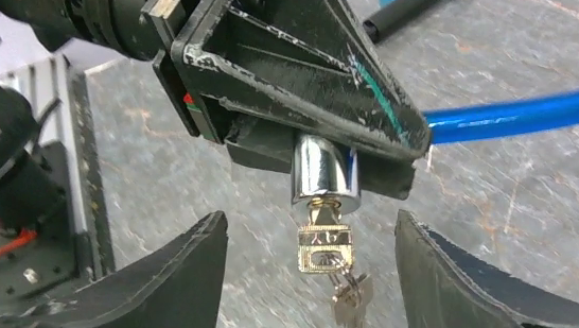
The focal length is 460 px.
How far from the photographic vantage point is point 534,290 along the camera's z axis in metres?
0.082

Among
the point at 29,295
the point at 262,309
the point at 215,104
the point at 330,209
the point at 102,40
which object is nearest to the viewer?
the point at 330,209

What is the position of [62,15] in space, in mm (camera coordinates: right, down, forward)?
(-97, -64, 202)

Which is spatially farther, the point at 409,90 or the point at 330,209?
the point at 409,90

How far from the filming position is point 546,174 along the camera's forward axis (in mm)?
390

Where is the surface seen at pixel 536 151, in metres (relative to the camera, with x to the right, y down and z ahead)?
(0.228, -0.012, 0.409)

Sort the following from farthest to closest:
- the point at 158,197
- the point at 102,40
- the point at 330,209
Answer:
the point at 158,197, the point at 102,40, the point at 330,209

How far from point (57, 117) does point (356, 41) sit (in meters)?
0.524

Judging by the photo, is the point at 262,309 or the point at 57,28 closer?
the point at 57,28

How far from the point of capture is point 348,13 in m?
0.162

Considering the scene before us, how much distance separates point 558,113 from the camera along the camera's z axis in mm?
140

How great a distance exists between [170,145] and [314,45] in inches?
14.71

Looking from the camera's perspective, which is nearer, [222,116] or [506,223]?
[222,116]

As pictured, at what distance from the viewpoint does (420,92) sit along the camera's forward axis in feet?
1.615

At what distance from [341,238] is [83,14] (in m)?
0.142

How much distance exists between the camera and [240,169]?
18.24 inches

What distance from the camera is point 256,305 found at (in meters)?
0.358

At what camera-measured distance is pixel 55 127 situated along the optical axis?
57.0cm

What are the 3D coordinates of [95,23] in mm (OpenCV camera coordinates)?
(-81, -59, 197)

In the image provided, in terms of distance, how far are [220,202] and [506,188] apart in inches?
10.22

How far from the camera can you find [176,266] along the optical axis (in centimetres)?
9.8

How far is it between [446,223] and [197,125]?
25.8 centimetres

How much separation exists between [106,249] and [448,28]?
0.464 metres
